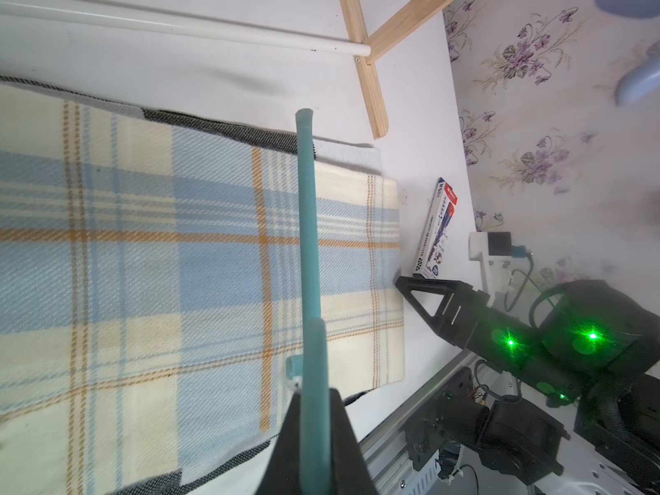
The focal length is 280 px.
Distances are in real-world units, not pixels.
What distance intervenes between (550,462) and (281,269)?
386 millimetres

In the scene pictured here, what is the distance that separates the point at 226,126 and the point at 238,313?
0.550 ft

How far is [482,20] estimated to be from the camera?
2.036ft

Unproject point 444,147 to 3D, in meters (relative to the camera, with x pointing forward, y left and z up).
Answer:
(0.553, -0.223, 0.184)

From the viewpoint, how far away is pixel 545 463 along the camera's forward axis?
34.4 centimetres

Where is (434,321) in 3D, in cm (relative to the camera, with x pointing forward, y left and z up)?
(34.9, -12.8, -8.5)

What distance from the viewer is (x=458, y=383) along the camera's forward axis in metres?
0.513

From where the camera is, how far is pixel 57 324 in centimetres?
16.8

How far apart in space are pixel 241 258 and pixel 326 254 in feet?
0.324

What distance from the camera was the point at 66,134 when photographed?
0.170 m

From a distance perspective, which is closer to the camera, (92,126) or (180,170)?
(92,126)

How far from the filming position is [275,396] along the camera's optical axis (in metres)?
0.263

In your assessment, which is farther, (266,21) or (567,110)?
(567,110)

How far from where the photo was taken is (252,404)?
0.250 meters

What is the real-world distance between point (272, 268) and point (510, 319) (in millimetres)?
276

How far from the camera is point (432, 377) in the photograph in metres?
0.485
